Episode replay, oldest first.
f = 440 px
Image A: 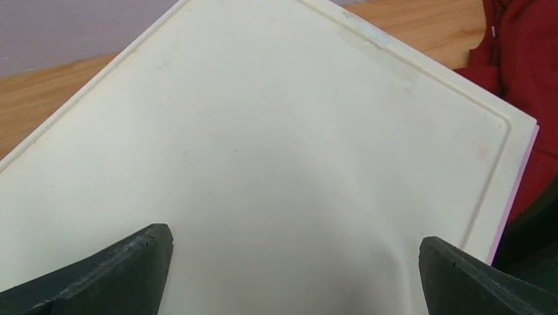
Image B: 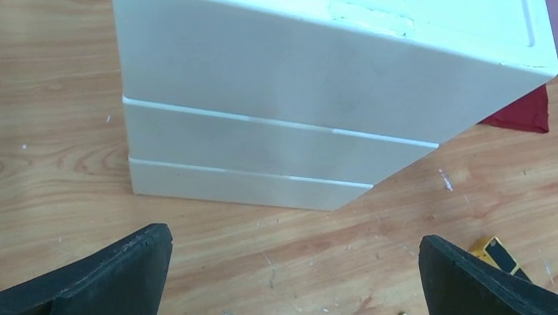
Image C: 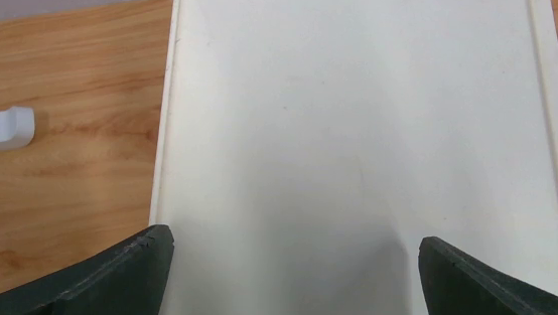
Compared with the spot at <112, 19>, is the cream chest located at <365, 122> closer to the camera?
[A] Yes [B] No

A

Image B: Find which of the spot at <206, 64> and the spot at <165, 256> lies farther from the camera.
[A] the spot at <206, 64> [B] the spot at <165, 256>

A

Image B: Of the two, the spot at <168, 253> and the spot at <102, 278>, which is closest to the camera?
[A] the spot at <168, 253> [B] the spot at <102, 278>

B

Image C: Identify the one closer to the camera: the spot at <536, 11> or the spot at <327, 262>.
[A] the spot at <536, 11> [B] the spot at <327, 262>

B

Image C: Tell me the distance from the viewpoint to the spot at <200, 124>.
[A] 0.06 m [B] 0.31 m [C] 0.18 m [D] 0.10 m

C

